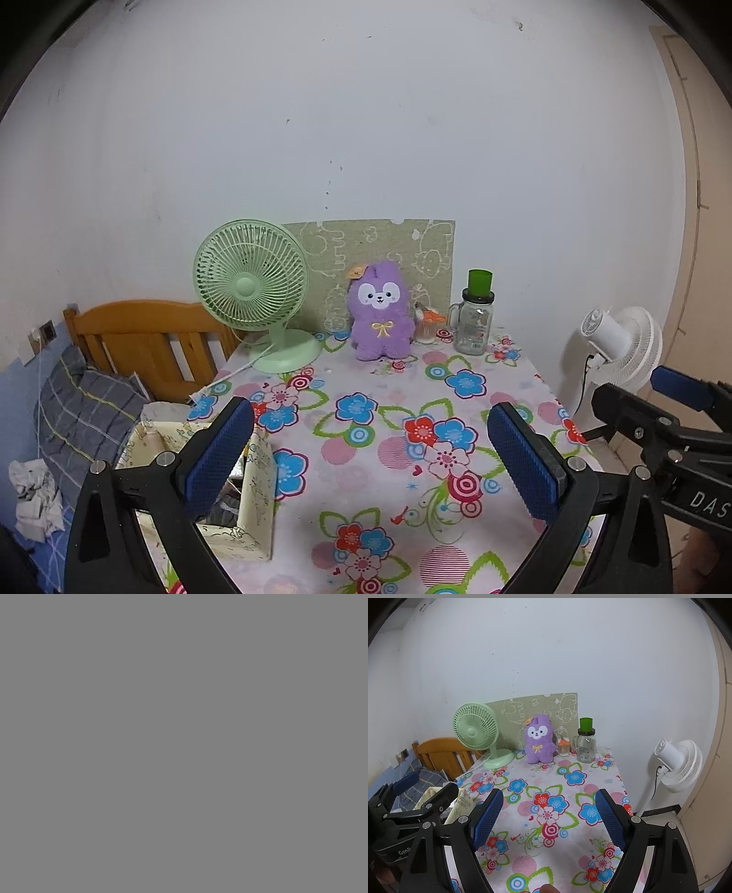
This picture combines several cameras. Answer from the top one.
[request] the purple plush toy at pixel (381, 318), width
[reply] approximately 132 mm
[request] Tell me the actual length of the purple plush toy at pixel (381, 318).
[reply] approximately 218 mm
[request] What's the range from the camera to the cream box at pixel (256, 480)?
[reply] approximately 250 mm
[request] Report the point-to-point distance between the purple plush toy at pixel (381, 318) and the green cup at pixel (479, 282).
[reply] approximately 219 mm
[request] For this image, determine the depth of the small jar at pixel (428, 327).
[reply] approximately 644 mm
